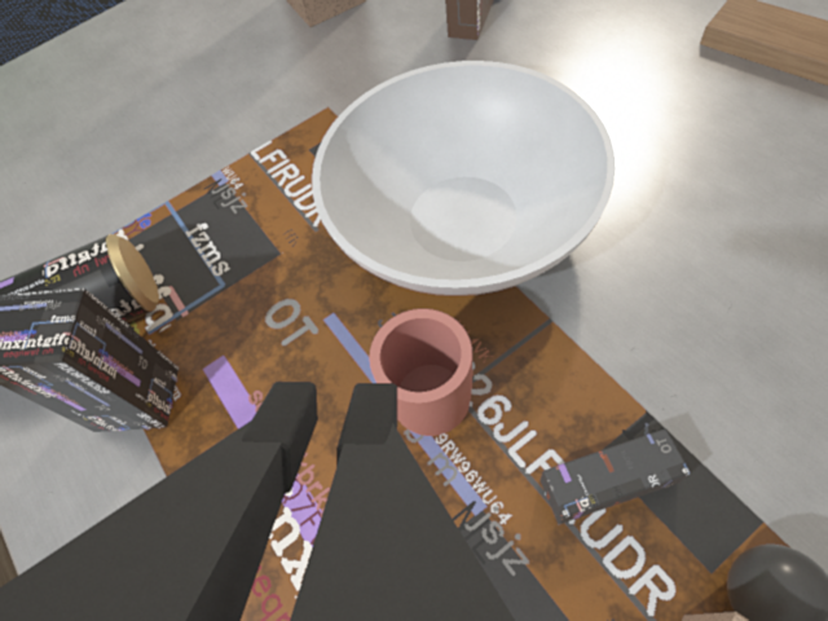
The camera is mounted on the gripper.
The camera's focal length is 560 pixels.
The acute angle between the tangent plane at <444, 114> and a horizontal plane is 47°.
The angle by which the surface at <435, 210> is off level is 0°.
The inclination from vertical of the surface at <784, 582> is 69°.
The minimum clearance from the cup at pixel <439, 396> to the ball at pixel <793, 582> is 5.3 inches.
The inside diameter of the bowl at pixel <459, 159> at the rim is 6.6 inches.
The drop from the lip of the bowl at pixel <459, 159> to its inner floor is 2.1 inches.
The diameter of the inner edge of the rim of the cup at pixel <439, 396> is 1.5 inches.
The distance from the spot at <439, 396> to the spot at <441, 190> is 7.1 inches.
